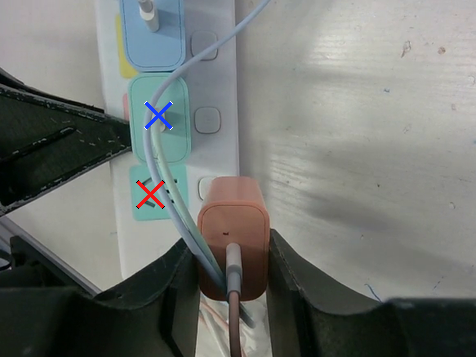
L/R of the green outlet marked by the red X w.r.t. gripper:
Left.
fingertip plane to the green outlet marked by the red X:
1.8 in.
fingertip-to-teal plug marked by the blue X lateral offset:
Left by 1.4 in.
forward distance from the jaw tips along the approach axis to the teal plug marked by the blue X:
1.6 in.
